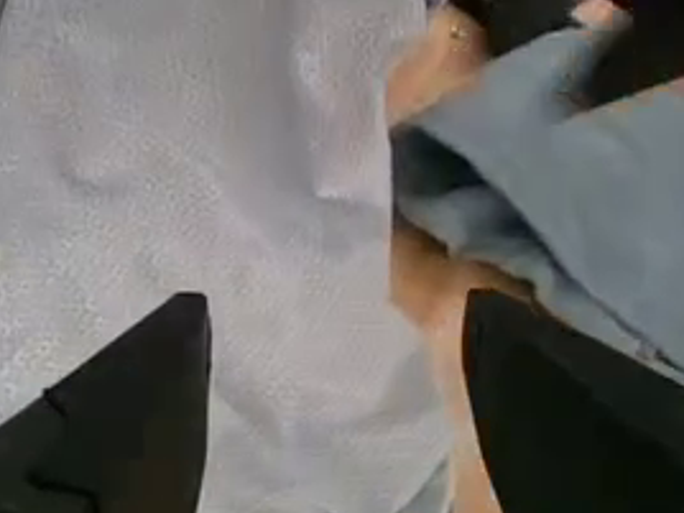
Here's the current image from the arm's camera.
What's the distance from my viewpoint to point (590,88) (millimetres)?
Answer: 309 millimetres, roughly.
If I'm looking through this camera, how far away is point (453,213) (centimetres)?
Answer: 56.2 centimetres or so.
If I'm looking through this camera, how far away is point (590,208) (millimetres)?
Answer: I'd say 586 millimetres.
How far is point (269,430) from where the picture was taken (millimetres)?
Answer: Roughly 433 millimetres from the viewpoint.
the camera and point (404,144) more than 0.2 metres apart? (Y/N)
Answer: Y.
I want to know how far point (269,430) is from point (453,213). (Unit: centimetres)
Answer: I get 20.8 centimetres.
